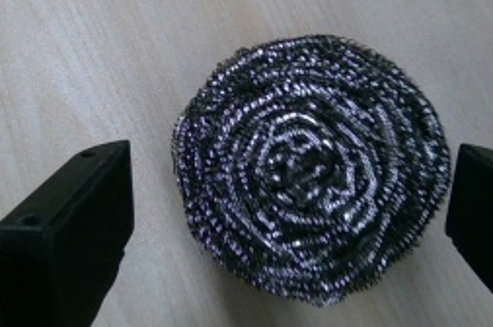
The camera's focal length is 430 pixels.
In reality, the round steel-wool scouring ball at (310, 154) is 6 centimetres wide.
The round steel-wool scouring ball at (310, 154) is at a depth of 9 centimetres.
